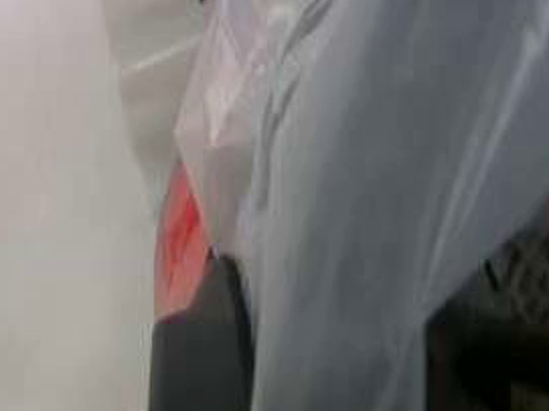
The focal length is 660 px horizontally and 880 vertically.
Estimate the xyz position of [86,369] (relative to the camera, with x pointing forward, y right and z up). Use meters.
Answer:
(0.493, -0.147, -0.096)

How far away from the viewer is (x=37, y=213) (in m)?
0.43

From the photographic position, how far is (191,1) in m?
0.41

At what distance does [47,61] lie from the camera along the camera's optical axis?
403 millimetres

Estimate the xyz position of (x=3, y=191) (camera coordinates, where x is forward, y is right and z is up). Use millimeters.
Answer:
(422, -181, 8)

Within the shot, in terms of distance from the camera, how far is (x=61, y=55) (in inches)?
15.93

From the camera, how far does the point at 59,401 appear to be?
495mm

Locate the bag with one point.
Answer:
(450, 110)

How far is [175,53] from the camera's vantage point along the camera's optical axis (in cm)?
42.2

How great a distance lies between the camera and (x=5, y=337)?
459mm

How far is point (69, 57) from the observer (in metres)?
0.41
